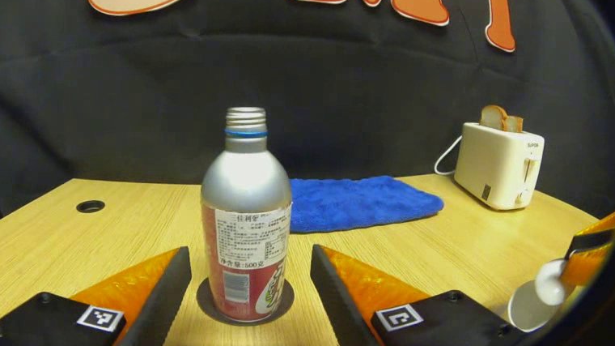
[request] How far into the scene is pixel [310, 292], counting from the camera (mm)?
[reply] 243 mm.
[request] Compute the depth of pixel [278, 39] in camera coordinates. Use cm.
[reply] 38.4 cm.
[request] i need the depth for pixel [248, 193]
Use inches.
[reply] 5.7 in.
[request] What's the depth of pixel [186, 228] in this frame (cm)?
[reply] 33.6 cm.
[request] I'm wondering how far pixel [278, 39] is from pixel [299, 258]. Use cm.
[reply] 38.4 cm.
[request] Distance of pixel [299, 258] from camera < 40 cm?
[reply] Yes.
